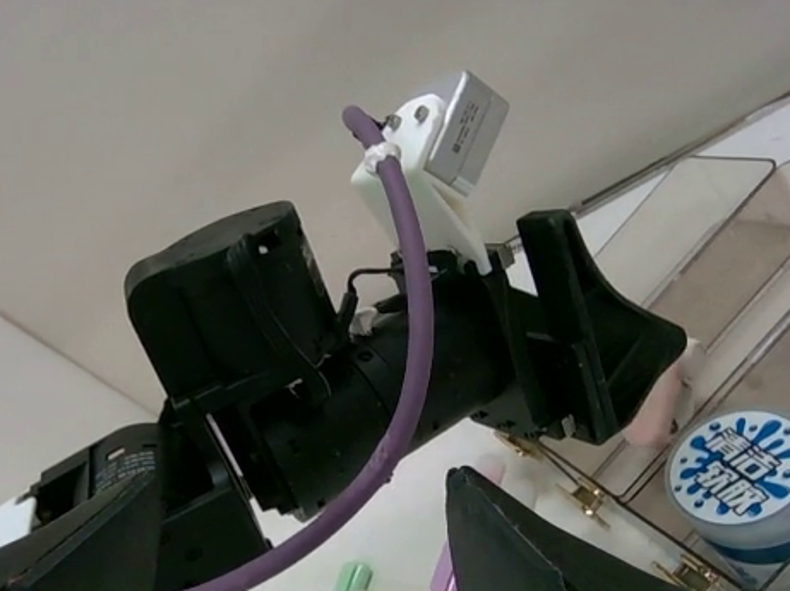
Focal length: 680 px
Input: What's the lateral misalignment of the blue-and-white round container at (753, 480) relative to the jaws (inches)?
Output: 7.4 in right
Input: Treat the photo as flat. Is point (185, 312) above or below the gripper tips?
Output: above
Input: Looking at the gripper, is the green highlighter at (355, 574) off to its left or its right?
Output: right
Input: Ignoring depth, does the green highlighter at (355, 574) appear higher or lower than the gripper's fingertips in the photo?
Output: lower
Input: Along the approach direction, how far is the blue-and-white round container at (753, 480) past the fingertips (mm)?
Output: 74 mm
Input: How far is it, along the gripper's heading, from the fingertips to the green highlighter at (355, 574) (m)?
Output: 0.155 m
